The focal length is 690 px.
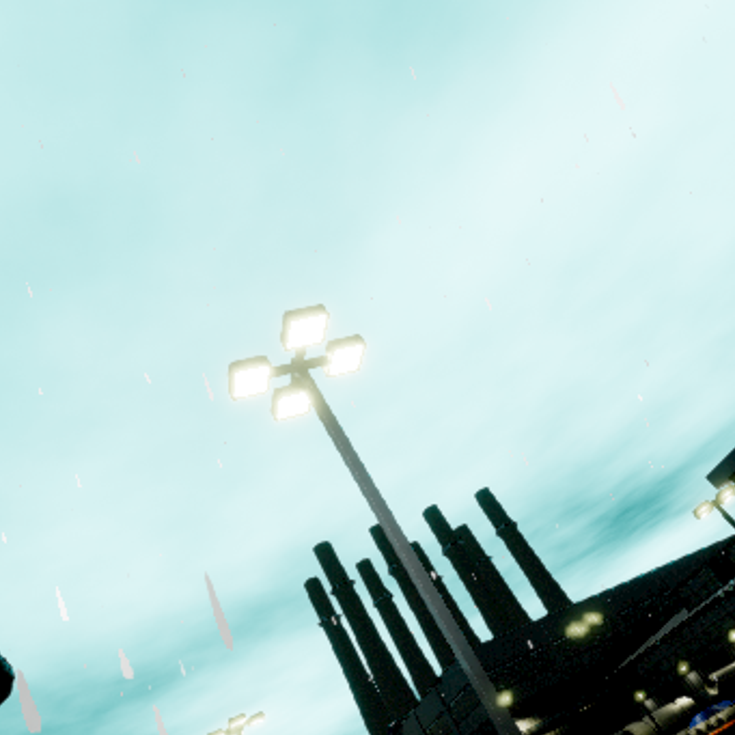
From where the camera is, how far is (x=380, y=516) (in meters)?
9.97

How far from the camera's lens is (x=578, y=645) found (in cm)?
6192

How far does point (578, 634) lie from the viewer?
62.7m

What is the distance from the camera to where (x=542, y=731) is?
53.9 metres

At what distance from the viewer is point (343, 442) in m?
10.8

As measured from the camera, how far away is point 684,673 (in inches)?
1955

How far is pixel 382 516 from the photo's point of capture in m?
9.94

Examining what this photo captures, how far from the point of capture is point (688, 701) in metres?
47.1

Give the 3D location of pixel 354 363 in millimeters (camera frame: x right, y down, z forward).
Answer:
(-281, 44, 12422)

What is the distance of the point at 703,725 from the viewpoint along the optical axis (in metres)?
41.8
